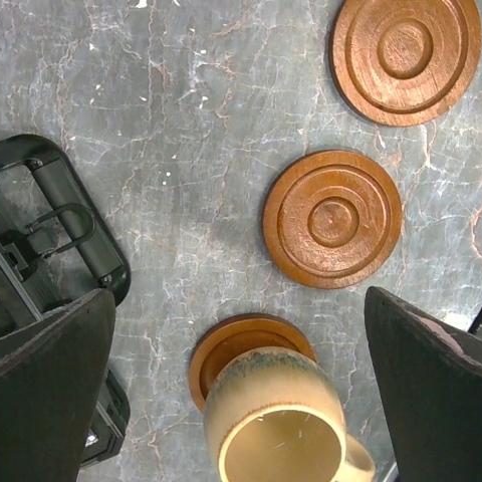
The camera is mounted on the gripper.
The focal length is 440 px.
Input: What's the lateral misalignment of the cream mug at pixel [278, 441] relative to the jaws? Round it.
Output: 0.03 m right.
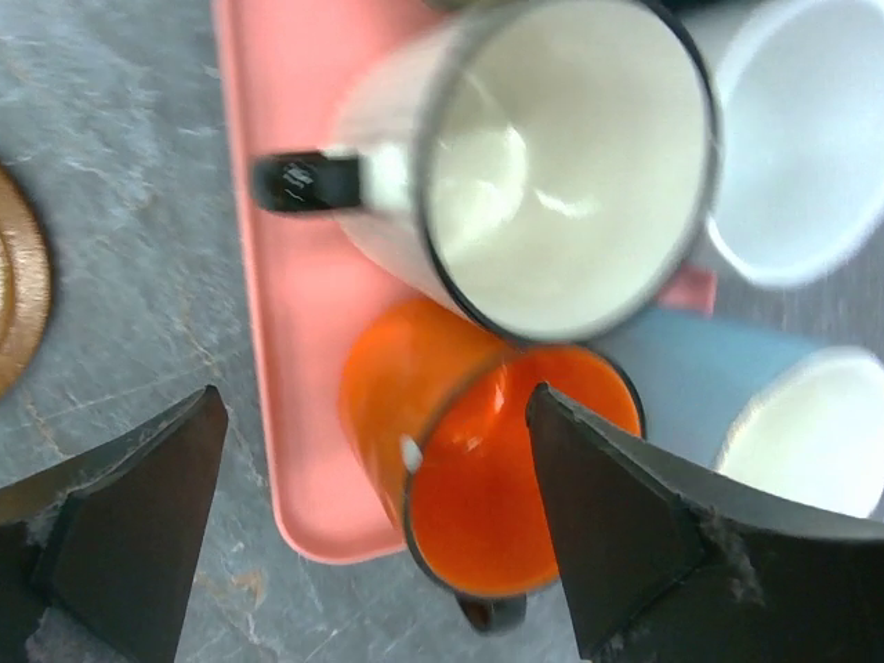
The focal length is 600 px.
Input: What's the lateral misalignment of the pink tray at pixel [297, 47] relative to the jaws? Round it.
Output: 0.03 m left.
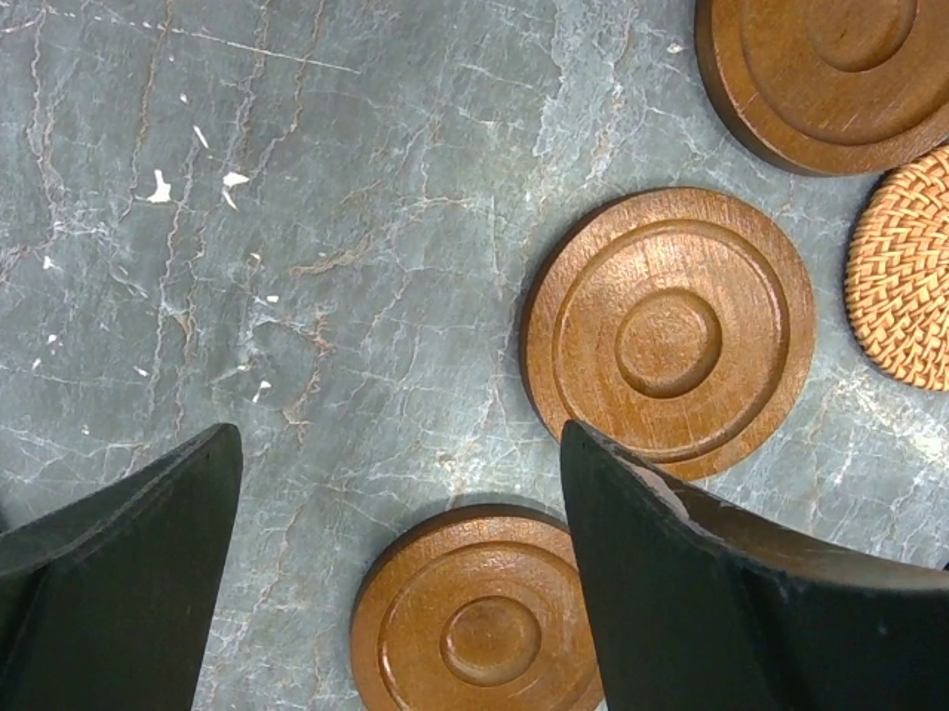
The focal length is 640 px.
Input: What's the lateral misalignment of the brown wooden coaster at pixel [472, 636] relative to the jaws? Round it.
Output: 0.03 m right.
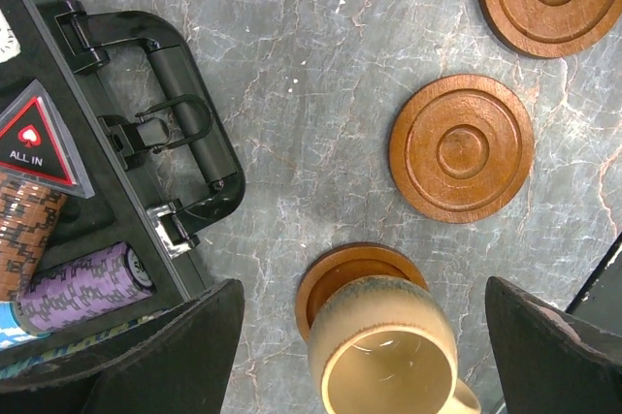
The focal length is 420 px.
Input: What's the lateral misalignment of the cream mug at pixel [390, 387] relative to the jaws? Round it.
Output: 0.02 m right.
